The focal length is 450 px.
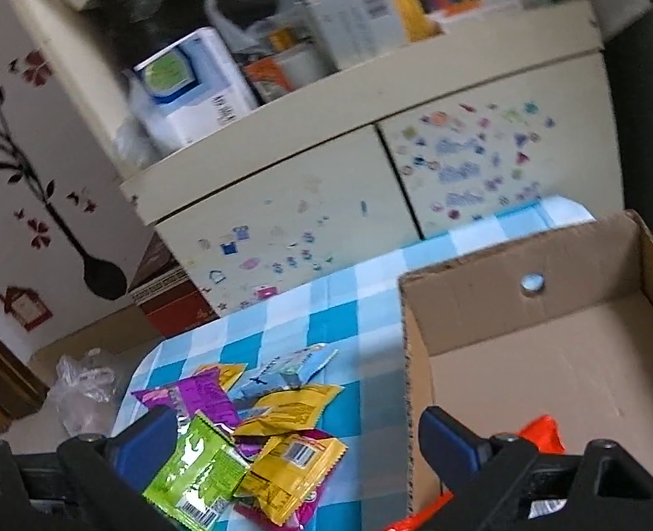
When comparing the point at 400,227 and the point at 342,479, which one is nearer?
the point at 342,479

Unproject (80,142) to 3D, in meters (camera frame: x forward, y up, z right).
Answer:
(0.895, 0.293, -0.551)

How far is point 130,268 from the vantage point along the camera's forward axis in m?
1.079

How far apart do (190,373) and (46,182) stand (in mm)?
769

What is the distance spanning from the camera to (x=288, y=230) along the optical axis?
488 mm

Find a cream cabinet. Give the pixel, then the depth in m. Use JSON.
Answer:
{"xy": [364, 214], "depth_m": 0.478}

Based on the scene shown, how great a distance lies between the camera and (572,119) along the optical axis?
0.415 metres

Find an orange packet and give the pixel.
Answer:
[540,436]

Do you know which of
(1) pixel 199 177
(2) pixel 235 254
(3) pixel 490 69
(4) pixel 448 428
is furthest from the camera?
(2) pixel 235 254

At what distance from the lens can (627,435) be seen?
0.709 ft

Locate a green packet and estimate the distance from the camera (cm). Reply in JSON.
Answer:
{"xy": [197, 472], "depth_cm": 31.3}

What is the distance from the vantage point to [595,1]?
1.237ft

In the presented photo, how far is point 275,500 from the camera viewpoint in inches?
10.01

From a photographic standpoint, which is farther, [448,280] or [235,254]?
[235,254]

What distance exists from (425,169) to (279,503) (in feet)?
1.124

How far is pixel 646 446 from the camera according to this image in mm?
203

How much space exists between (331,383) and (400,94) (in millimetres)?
275

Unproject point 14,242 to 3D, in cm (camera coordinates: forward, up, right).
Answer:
(101.8, 8.2, -84.5)

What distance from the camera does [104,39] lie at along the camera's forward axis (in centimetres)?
47.2

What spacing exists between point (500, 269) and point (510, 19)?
0.256 meters
